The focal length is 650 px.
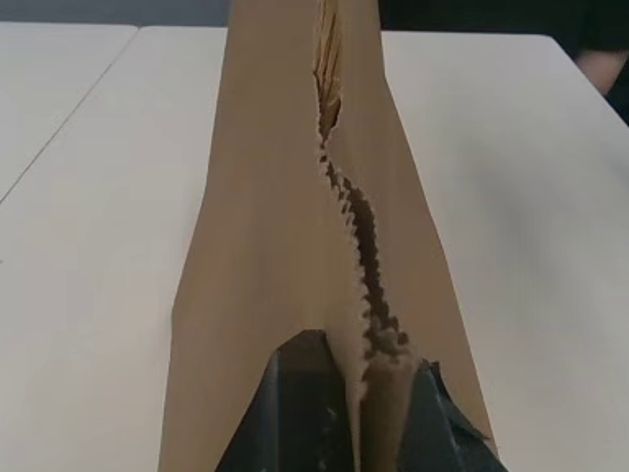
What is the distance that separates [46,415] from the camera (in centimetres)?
22.9

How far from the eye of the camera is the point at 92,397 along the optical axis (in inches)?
9.33

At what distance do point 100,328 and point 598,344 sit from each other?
21.3 centimetres

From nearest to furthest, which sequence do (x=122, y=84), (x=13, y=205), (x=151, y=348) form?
(x=151, y=348) → (x=13, y=205) → (x=122, y=84)

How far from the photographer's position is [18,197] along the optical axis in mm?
357

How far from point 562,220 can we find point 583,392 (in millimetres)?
132

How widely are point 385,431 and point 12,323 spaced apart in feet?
0.81

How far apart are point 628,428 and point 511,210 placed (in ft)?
0.50

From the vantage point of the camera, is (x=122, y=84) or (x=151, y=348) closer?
(x=151, y=348)

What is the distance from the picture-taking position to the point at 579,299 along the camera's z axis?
1.001ft

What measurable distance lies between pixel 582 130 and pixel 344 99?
424 millimetres

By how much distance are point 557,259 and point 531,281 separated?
28 millimetres

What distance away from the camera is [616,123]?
0.48m

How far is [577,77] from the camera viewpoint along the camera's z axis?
1.805 feet

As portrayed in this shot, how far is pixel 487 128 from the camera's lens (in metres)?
0.46

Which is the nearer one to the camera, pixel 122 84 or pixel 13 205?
pixel 13 205

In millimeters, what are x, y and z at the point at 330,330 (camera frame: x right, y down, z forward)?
(2, 11, 77)

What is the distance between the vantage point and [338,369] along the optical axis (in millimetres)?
73

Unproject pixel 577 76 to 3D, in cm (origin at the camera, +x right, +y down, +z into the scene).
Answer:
(21.5, -13.0, 55.4)

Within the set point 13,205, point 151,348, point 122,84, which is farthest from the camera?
point 122,84

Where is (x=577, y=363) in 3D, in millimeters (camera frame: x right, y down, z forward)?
(108, 53, 268)

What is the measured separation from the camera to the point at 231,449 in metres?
0.07
